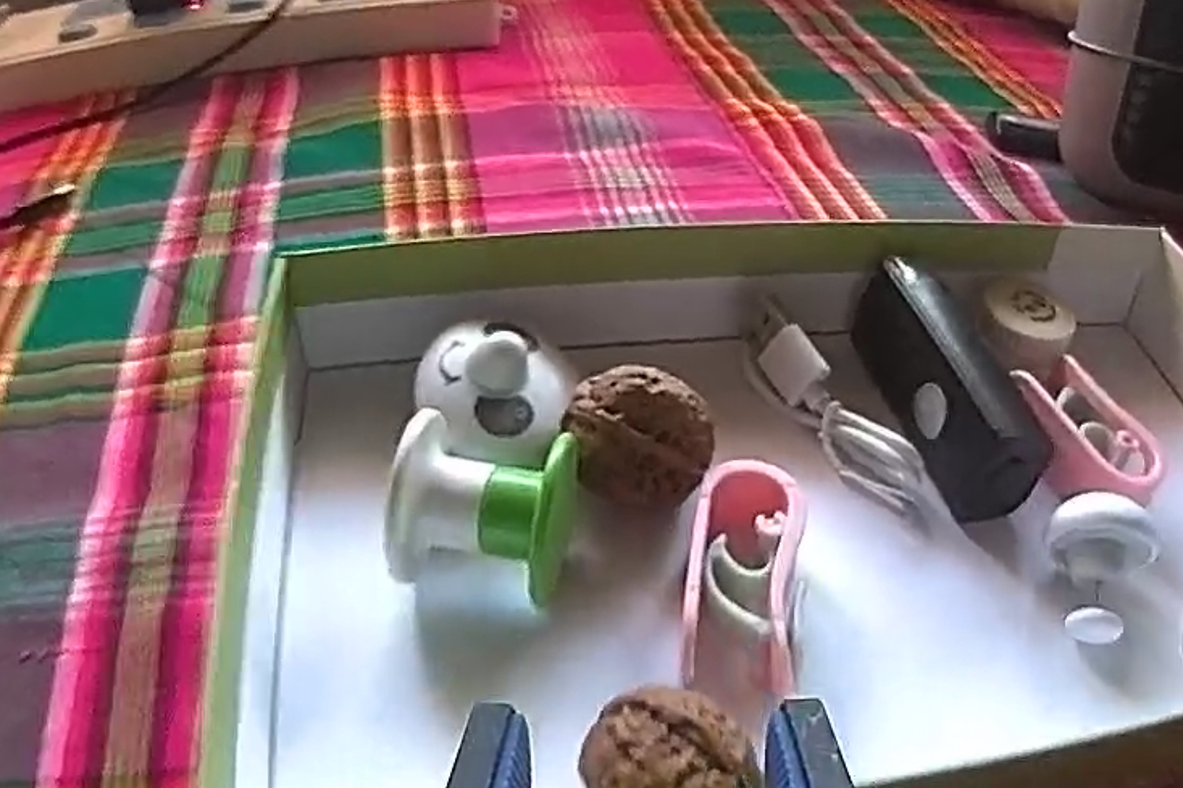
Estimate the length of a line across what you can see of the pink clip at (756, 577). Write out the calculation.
Physical span ≈ 2.1 cm
Endpoints: (687, 572), (795, 581)
Span in pixels = √((795 − 687)² + (581 − 572)²) = 108 px
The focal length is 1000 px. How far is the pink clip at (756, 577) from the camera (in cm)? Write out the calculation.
Depth = focal length × physical span / span in pixels = 1000 × 2.1 / 108 = 19.4 cm
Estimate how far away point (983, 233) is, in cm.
24.4
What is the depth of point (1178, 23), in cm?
27.4
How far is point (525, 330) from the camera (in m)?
0.24
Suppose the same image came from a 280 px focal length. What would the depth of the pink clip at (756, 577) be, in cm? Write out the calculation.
Depth = focal length × physical span / span in pixels = 280 × 2.1 / 108 = 5.4 cm
